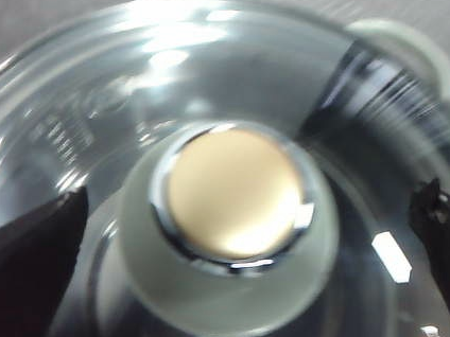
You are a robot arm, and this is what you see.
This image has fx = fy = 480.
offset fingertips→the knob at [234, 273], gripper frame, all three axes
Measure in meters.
0.005 m left, 0.020 m down, 0.005 m back.
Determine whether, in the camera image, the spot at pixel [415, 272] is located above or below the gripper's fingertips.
Below.
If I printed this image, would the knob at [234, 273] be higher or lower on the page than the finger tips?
Lower.
